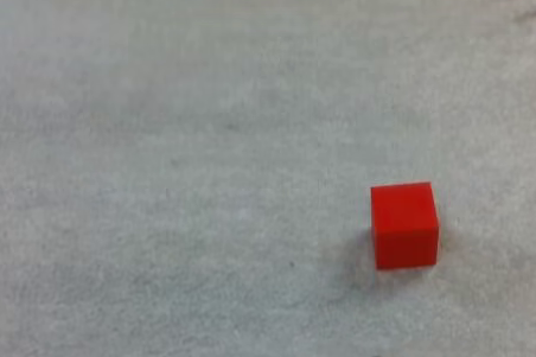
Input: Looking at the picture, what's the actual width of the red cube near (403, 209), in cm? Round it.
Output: 4 cm
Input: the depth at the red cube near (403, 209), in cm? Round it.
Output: 44 cm
